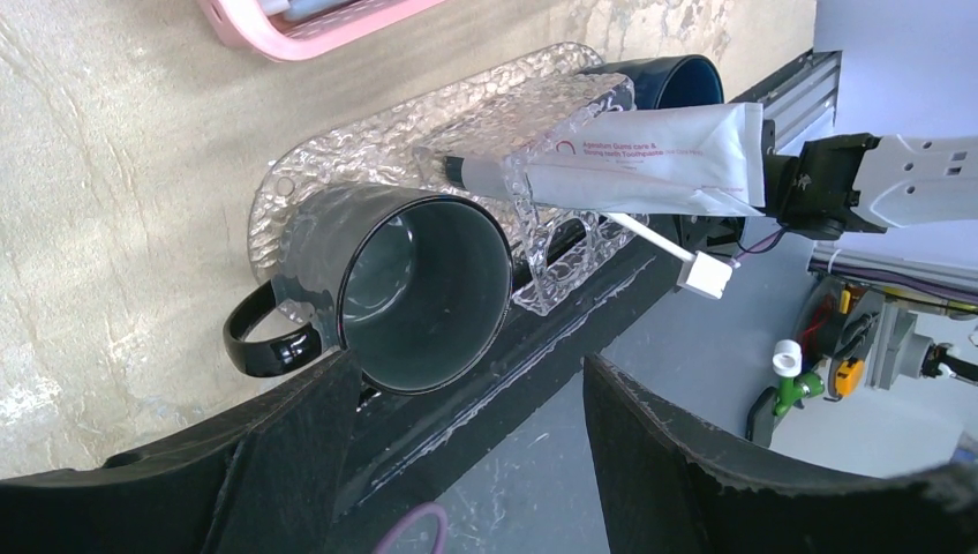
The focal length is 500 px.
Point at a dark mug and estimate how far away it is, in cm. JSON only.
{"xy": [396, 262], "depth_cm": 28.6}
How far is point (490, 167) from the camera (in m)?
0.24
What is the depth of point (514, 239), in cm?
28.1
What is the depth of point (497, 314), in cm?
24.5
